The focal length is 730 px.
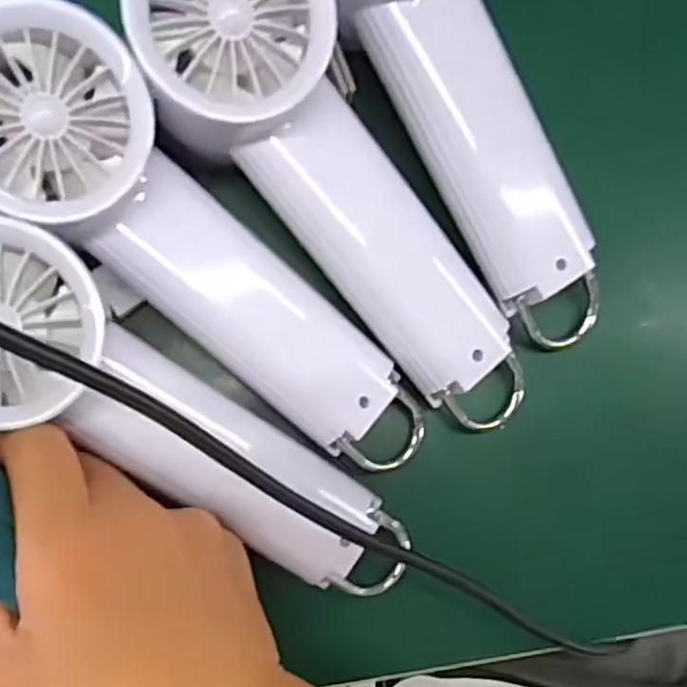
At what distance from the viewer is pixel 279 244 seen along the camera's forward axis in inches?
11.12

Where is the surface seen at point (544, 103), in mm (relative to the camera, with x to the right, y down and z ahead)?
(133, -150, 532)

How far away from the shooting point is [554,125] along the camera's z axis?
52.7 centimetres

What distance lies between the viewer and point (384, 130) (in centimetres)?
28.7

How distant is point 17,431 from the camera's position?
0.718 feet

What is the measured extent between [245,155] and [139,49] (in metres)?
0.045

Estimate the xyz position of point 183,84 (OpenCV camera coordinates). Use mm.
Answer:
(-50, -75, 244)

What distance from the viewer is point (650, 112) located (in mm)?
487

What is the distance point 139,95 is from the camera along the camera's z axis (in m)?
0.242

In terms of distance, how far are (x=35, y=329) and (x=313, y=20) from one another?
13.0 centimetres

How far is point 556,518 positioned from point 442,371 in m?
0.156

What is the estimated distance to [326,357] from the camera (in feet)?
0.875

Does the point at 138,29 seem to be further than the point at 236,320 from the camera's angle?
No

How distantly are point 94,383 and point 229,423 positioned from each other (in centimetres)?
8.1

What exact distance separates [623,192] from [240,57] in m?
0.326

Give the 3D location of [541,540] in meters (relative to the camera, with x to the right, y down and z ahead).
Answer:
(0.106, 0.109, 0.383)

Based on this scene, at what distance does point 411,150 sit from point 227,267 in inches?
3.27

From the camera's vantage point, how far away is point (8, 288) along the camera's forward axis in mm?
231

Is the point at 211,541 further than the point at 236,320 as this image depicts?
No

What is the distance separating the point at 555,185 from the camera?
0.286 metres
